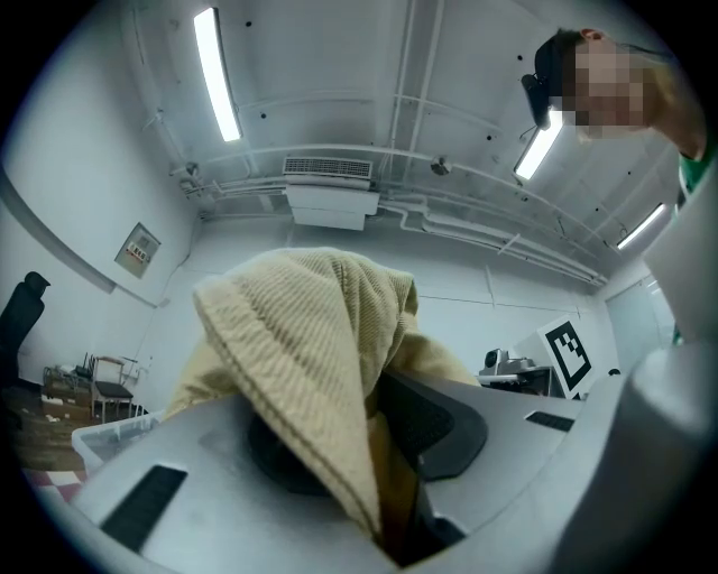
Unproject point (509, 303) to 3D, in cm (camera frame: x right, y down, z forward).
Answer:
(198.5, 22.3, 184.0)

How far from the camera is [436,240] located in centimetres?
220.1

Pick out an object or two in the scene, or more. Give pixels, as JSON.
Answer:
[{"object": "cloth", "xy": [325, 371]}]

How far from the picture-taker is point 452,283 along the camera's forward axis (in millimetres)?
1910

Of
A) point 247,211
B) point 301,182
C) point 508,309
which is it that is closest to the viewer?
point 301,182

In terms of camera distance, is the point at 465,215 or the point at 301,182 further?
the point at 465,215

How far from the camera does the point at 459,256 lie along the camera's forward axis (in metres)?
2.109

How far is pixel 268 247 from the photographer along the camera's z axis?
6.477 feet

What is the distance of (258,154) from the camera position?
146.0 centimetres

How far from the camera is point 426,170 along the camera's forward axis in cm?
179.6

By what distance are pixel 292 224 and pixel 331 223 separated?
23.38 inches

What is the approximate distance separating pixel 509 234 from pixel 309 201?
7.485 feet

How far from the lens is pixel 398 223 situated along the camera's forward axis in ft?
7.497

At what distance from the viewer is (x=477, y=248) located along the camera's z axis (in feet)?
7.252

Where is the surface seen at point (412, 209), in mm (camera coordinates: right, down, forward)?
(524, -803, 1623)

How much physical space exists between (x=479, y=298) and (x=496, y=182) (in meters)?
1.600

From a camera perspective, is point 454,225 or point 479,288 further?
point 479,288

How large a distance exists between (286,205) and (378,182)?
135.4 centimetres
